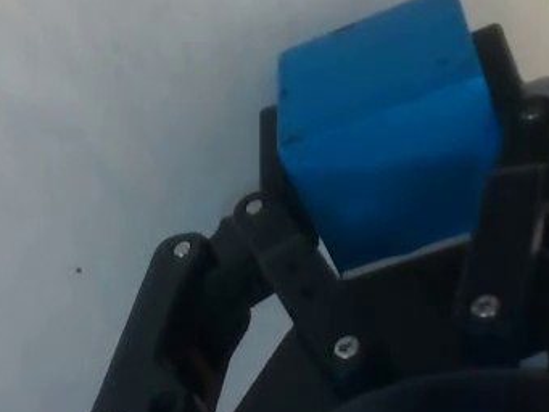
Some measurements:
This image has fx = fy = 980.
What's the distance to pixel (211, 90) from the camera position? 0.324 meters.
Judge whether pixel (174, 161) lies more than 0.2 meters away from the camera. Yep.
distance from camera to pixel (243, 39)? 0.313 meters.
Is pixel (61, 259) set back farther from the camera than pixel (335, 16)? Yep.
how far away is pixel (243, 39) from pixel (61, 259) 0.117 meters.
